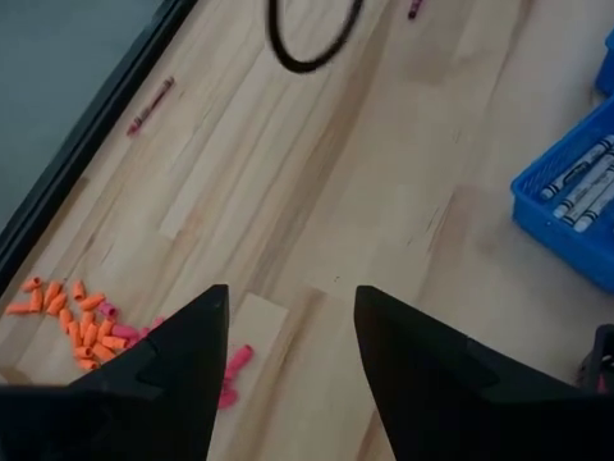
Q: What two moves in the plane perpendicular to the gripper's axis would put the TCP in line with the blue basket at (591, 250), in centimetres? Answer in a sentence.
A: Move the gripper 21.8 centimetres to the right and 5.1 centimetres down.
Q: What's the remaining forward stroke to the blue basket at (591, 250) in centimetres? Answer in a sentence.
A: To be level with the blue basket at (591, 250), the gripper must still advance 16.4 centimetres.
